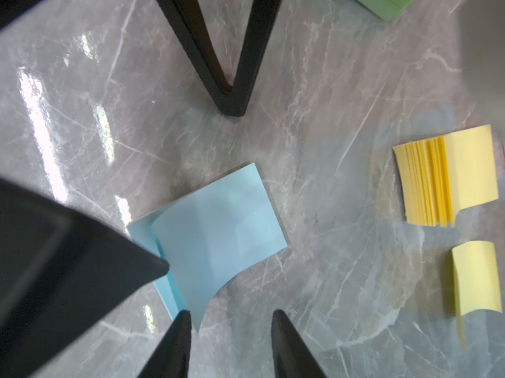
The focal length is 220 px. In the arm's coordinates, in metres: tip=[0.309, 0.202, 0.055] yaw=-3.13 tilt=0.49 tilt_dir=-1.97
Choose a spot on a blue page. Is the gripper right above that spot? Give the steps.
Blue page: pixel (217, 231)
Going straight down, the gripper lands at: (221, 288)
Offset right in the image ≈ -0.003 m
Offset up in the image ≈ 0.030 m
Image right, in the arm's axes = (cos(yaw), sin(yaw)) = (cos(-3.13), sin(-3.13)) = (-1.000, -0.012)
Image up, in the arm's axes = (-sin(yaw), cos(yaw)) = (0.012, -1.000)
Move = offset right * image right + offset up * image up = -0.003 * (-1.000, -0.012) + 0.030 * (0.012, -1.000) = (0.003, -0.030) m
Target = tip + move = (0.309, 0.202) + (0.003, -0.030) = (0.312, 0.172) m
Distance to move = sqrt(0.003^2 + (-0.030)^2) = 0.030 m
Lined up (within 0.02 m)? 0.030 >= 0.02, so no
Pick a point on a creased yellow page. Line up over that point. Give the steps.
Creased yellow page: pixel (478, 294)
Going straight down, the gripper lands at: (221, 288)
Offset right in the image ≈ 0.201 m
Offset up in the image ≈ -0.020 m
Image right, in the arm's axes = (cos(yaw), sin(yaw)) = (cos(-3.13), sin(-3.13)) = (-1.000, -0.012)
Image up, in the arm's axes = (-sin(yaw), cos(yaw)) = (0.012, -1.000)
Move = offset right * image right + offset up * image up = 0.201 * (-1.000, -0.012) + (-0.020) * (0.012, -1.000) = (-0.201, 0.018) m
Target = tip + move = (0.309, 0.202) + (-0.201, 0.018) = (0.108, 0.220) m
Distance to move = sqrt((-0.201)^2 + 0.018^2) = 0.202 m
Lined up to begin with (within 0.02 m)? 0.202 >= 0.02, so no
